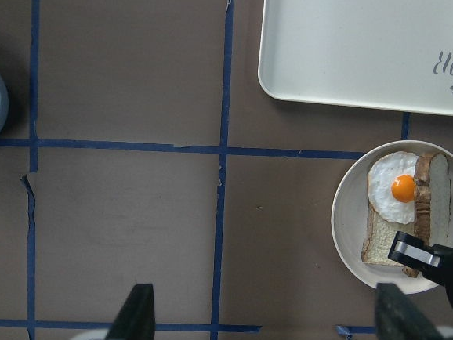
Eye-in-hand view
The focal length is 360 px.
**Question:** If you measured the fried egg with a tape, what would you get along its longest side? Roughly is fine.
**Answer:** 9 cm

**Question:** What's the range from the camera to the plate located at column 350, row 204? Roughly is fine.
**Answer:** 48 cm

